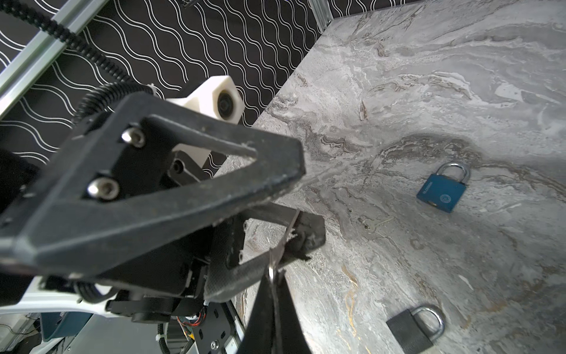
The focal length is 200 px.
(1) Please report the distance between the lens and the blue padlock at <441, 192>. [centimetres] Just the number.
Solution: 24.3
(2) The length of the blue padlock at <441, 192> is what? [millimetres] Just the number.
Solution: 66
